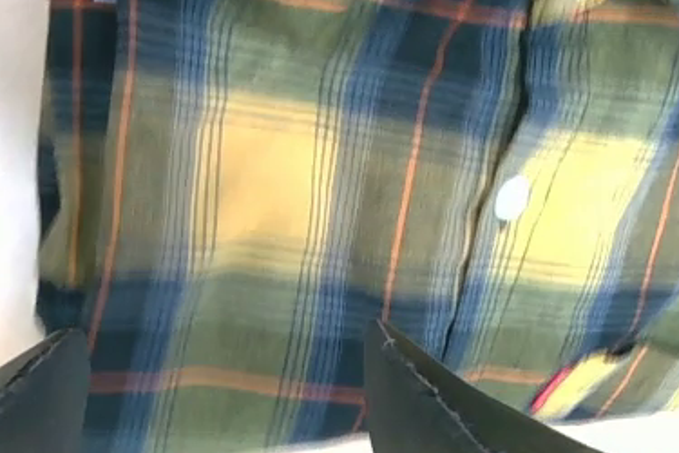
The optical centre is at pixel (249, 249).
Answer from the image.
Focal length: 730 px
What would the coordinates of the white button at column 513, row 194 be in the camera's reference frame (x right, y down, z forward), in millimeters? (92, -16, 246)
